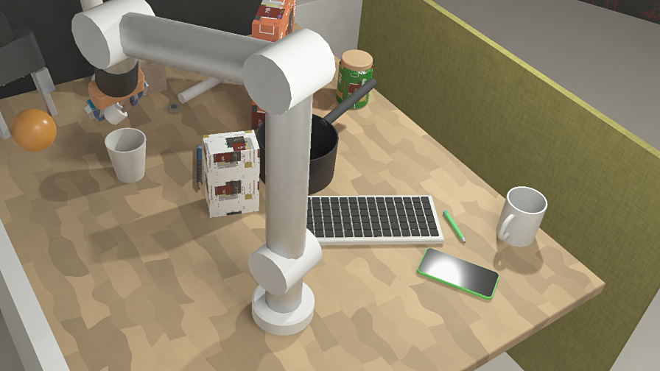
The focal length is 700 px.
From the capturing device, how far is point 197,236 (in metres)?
1.34

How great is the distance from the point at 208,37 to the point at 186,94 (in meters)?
0.75

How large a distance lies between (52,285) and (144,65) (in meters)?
0.60

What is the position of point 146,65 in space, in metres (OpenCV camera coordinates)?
(-0.427, -0.279, 1.624)

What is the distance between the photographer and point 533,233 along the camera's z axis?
54.01 inches

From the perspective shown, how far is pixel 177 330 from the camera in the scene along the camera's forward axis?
1.18 metres

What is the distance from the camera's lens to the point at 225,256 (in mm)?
1309

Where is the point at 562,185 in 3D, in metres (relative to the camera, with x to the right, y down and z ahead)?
(0.559, -0.001, 1.673)

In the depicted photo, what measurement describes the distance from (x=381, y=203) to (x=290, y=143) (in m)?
0.52

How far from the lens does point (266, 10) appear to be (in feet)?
4.72

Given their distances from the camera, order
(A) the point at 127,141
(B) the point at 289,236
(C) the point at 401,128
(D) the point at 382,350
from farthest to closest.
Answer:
(C) the point at 401,128
(A) the point at 127,141
(D) the point at 382,350
(B) the point at 289,236

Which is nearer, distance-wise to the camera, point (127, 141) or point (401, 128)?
point (127, 141)

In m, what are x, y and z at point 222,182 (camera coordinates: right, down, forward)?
(-0.206, -0.006, 1.327)

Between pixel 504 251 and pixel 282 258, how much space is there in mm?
511

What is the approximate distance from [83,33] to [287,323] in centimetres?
55.6

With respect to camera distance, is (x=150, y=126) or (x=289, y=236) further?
(x=150, y=126)

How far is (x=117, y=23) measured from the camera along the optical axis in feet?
3.17

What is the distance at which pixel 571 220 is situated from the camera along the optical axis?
1685 millimetres

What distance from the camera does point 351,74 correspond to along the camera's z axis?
1.63 meters

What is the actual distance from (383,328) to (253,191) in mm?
373

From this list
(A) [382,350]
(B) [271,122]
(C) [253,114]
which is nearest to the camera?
(B) [271,122]

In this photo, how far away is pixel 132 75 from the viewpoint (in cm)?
108.1
